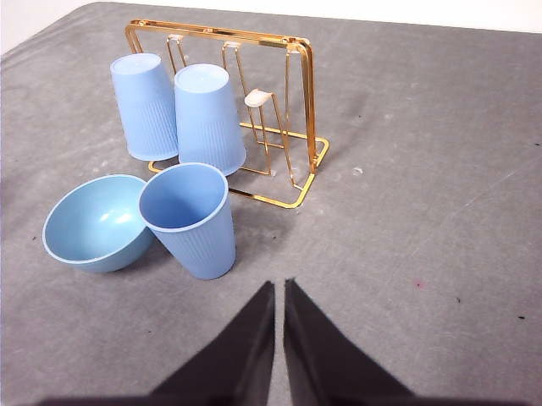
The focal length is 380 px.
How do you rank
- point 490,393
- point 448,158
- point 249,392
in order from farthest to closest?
point 448,158
point 490,393
point 249,392

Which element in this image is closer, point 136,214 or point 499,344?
point 499,344

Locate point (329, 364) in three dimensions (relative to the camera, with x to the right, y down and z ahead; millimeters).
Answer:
(10, 32, 75)

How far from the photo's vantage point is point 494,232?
39.9 centimetres

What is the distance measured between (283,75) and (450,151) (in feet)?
0.987

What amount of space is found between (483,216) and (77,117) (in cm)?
61.5

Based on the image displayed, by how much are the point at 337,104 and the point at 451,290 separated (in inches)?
12.60

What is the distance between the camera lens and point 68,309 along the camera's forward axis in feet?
1.309

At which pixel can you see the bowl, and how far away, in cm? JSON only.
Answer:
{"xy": [96, 221], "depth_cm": 44.8}

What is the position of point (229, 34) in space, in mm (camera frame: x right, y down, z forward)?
(-50, -173, 395)

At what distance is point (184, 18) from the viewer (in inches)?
32.84

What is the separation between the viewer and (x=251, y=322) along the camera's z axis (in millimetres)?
93

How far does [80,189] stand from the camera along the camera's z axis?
1.427 ft

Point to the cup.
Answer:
[193,219]

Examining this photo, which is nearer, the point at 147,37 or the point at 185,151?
the point at 185,151

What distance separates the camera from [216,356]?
7.9 cm

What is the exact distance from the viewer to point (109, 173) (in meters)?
0.534

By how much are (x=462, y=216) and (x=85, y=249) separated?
41.7cm

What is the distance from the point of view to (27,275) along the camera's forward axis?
435 mm
